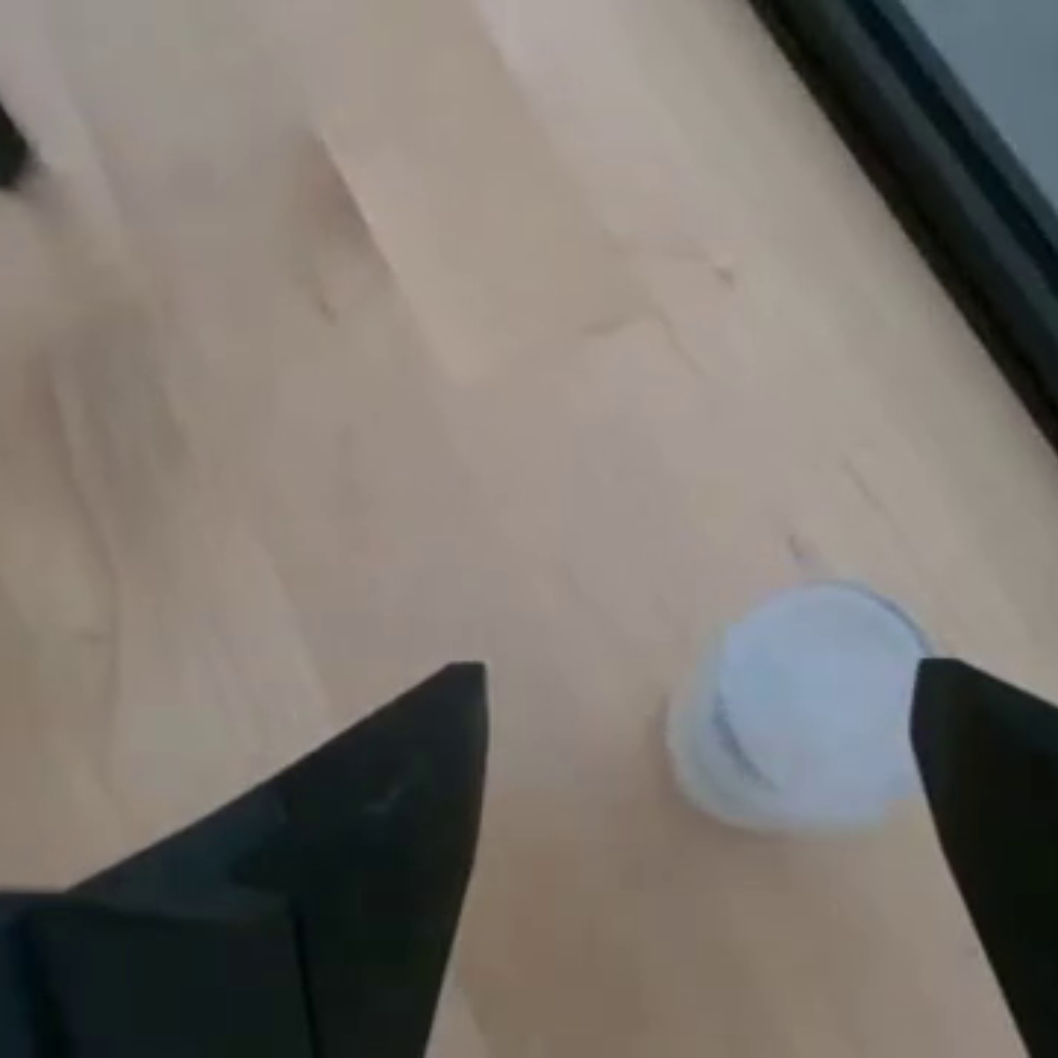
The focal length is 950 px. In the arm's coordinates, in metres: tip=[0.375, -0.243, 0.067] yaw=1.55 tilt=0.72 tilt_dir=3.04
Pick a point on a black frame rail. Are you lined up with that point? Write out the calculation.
Black frame rail: pixel (1044, 386)
Where the gripper would land if lowered straight down: (634, 771)
Offset right in the picture: about 0.089 m
Offset up in the picture: about 0.081 m
Picture right, in the arm's axes = (cos(yaw), sin(yaw)) = (cos(1.55), sin(1.55)) = (0.021, 1.000)
Picture up, in the arm's axes = (-sin(yaw), cos(yaw)) = (-1.000, 0.021)
Move = offset right * picture right + offset up * picture up = 0.089 * (0.021, 1.000) + 0.081 * (-1.000, 0.021) = (-0.079, 0.091) m
New position = tip + move = (0.375, -0.243) + (-0.079, 0.091) = (0.296, -0.152) m
Length of the move = sqrt((-0.079)^2 + 0.091^2) = 0.121 m
Lined up (within 0.02 m)? 0.121 >= 0.02, so no
